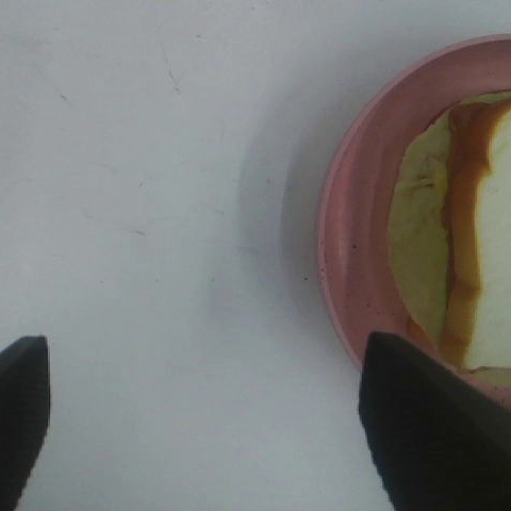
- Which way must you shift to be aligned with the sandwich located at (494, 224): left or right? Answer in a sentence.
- To center on the sandwich located at (494, 224), the arm must translate right.
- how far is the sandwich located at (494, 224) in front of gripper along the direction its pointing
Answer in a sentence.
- In the pointing direction, the distance still to close between the jaws and the sandwich located at (494, 224) is 12.6 cm.
